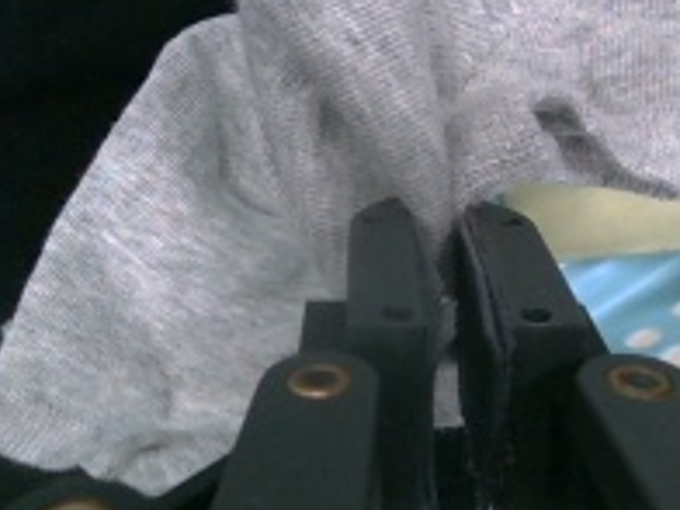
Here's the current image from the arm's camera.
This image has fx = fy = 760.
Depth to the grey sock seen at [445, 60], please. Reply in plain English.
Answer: The grey sock seen at [445, 60] lies at roughly 0.111 m from the camera.
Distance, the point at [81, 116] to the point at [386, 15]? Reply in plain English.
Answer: The point at [386, 15] lies at a distance from the point at [81, 116] of about 0.097 m.
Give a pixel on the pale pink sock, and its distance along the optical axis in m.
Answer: I don't see any pale pink sock in this image.
